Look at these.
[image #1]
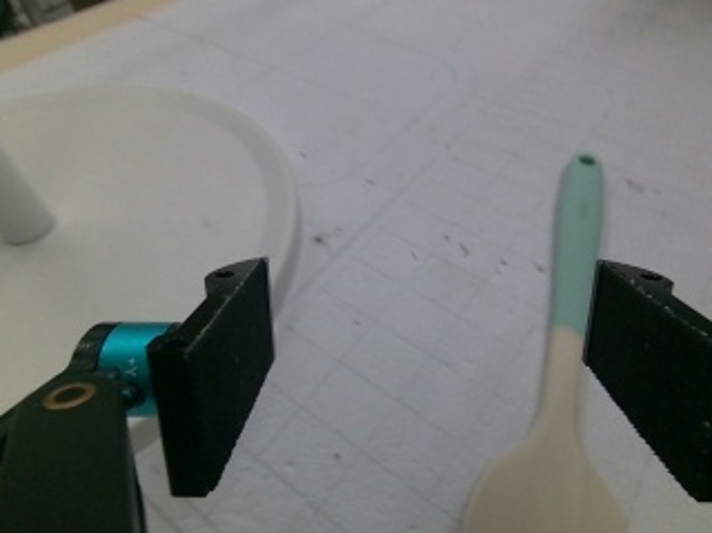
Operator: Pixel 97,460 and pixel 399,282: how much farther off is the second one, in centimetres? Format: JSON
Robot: {"answer_cm": 12.8}
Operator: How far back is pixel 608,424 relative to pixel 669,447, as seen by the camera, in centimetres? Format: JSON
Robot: {"answer_cm": 6.9}
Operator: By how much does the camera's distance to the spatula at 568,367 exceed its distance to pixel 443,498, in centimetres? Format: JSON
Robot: {"answer_cm": 2.6}
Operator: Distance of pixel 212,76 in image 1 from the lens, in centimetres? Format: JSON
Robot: {"answer_cm": 29.4}
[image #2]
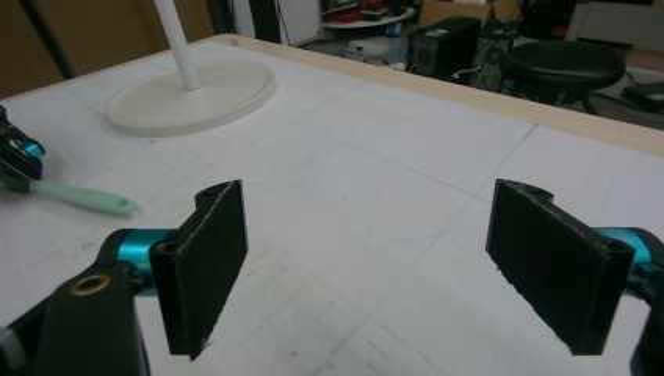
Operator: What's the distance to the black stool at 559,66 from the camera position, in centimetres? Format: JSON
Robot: {"answer_cm": 91.8}
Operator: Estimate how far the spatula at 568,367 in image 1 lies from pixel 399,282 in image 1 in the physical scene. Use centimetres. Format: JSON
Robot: {"answer_cm": 6.6}
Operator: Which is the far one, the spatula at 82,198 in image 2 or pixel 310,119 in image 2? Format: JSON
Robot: {"answer": "pixel 310,119 in image 2"}
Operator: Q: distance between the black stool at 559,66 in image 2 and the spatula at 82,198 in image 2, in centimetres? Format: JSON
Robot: {"answer_cm": 110.2}
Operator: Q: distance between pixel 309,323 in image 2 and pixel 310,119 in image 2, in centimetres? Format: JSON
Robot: {"answer_cm": 23.1}
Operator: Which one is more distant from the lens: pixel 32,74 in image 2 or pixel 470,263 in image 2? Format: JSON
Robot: {"answer": "pixel 32,74 in image 2"}
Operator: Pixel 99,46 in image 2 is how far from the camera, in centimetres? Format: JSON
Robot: {"answer_cm": 153.9}
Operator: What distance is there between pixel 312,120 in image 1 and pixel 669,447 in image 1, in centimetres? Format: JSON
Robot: {"answer_cm": 22.7}
